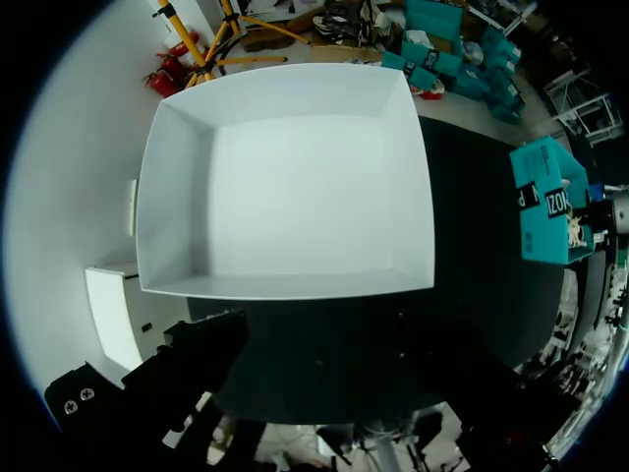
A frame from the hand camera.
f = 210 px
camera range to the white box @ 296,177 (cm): 34
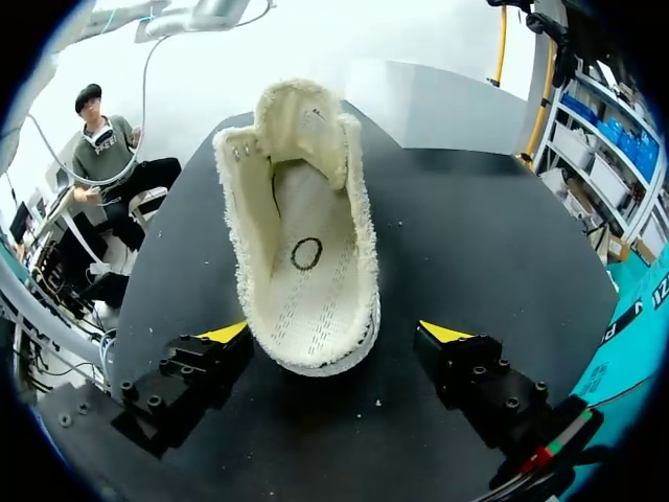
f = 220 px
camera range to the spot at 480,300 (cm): 15
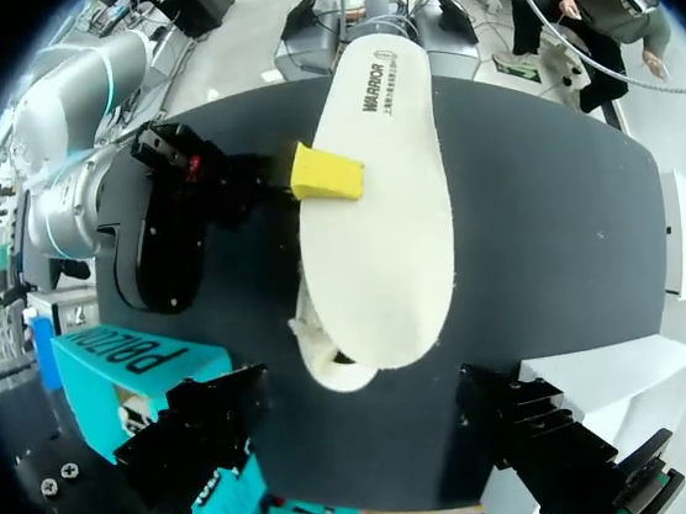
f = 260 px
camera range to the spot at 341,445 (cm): 29
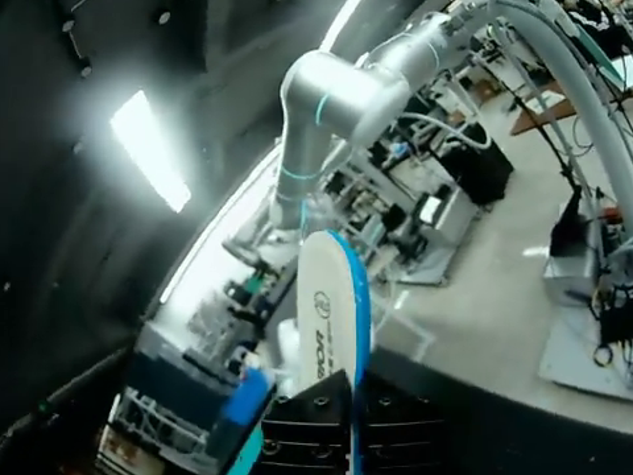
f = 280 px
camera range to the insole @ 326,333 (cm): 12
